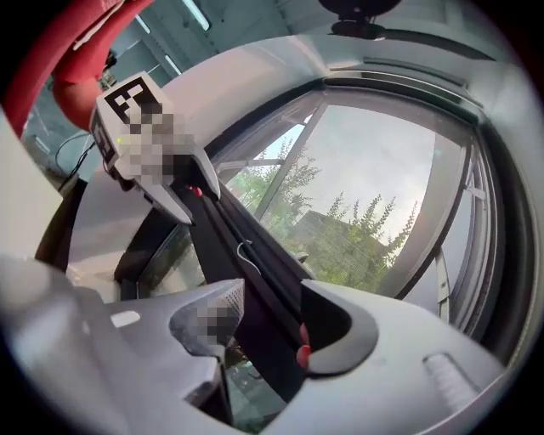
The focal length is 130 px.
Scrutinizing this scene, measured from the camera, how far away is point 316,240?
0.478m

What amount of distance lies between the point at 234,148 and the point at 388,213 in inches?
22.26

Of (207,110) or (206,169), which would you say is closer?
(206,169)

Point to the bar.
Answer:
[247, 254]

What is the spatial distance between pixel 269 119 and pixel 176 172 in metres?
0.406

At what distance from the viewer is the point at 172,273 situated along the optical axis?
56.7 cm

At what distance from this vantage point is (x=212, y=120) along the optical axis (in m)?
0.334

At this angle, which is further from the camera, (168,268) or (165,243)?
(168,268)

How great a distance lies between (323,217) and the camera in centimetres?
47.6

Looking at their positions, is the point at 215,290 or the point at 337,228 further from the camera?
the point at 337,228

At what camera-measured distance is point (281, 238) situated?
586 mm

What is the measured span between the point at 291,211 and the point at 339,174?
25.7 cm

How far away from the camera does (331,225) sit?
0.453 meters

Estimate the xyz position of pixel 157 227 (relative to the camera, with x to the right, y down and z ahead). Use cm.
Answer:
(-44.5, 3.8, 40.4)

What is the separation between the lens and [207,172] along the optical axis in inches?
7.16

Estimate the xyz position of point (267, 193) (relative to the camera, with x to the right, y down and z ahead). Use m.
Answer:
(-0.024, -0.124, 0.649)

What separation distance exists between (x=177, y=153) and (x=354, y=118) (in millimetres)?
670

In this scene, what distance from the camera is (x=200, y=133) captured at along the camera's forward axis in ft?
1.107
